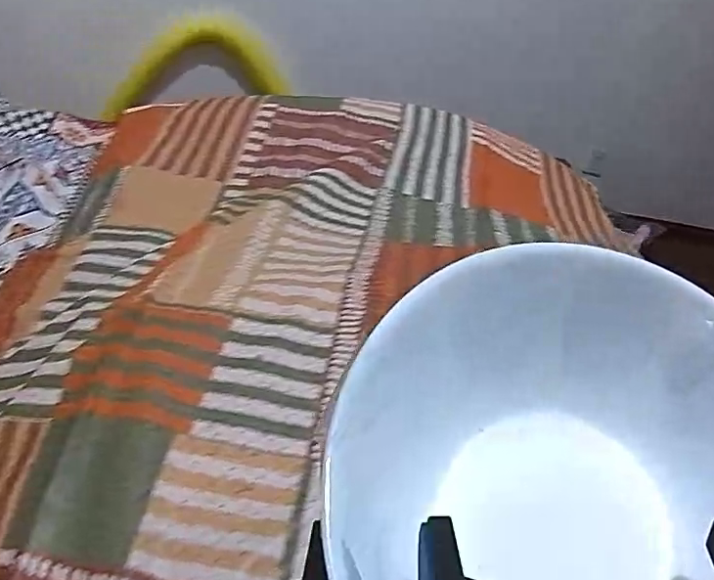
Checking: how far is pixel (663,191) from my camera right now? approximately 204.7 centimetres
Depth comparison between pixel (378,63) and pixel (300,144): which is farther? pixel (378,63)
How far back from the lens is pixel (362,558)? approximately 10.5 centimetres
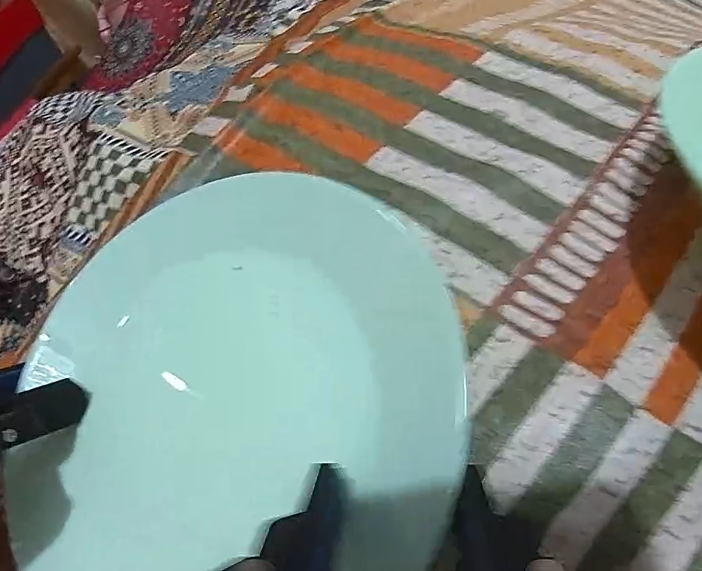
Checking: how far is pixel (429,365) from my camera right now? approximately 11.7 centimetres
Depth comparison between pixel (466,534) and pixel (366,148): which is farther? pixel (366,148)
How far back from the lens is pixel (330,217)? approximately 15.2 centimetres
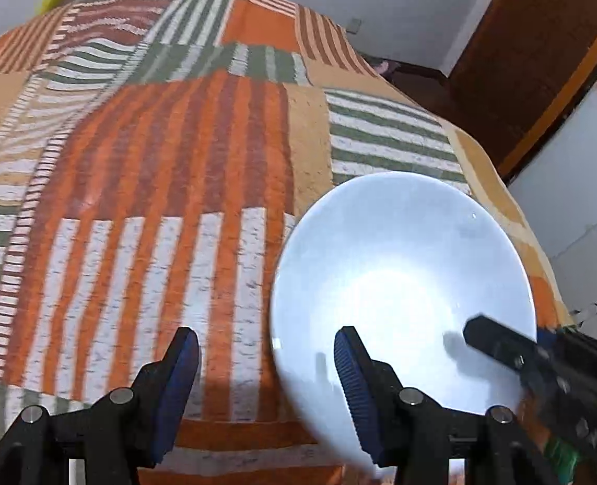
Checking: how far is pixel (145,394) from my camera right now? approximately 7.1 centimetres
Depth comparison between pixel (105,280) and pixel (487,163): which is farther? pixel (487,163)
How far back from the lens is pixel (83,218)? approximately 16.6 centimetres
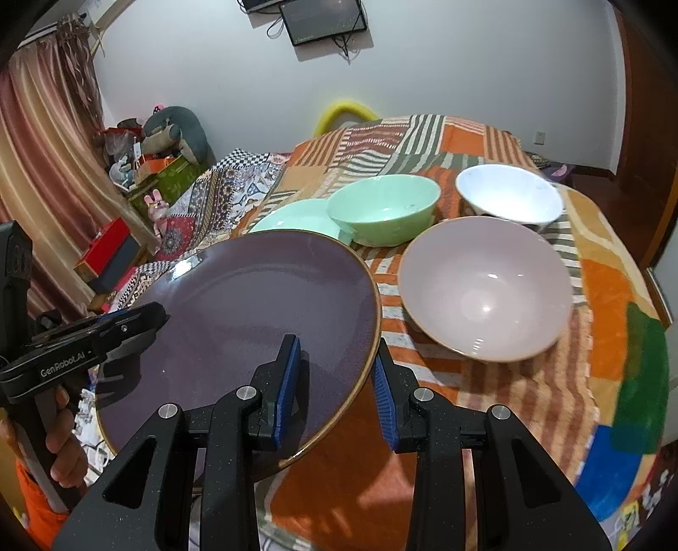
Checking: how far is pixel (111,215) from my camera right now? approximately 118.7 centimetres
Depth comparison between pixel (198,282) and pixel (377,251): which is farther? pixel (377,251)
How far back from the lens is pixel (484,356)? approximately 14.6 centimetres
